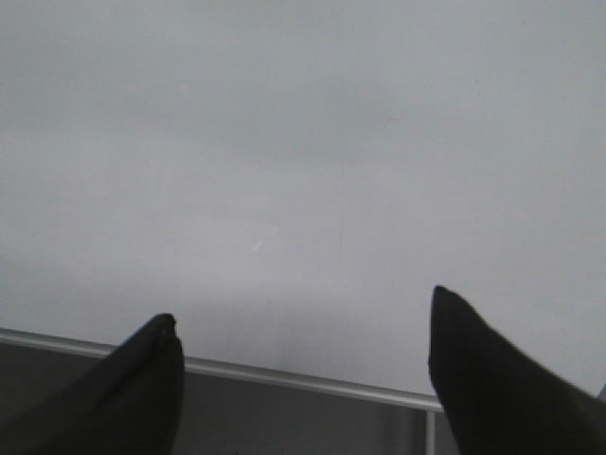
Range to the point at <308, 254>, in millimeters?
353 mm
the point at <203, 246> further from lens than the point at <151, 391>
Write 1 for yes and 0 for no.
1
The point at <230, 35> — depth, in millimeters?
277 mm
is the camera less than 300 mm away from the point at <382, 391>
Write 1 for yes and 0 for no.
0
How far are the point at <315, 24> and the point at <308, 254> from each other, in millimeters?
162 mm
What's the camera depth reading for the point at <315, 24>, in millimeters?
269 mm
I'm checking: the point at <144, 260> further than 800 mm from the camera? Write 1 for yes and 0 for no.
0
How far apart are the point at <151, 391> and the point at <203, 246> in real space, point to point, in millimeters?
268 mm
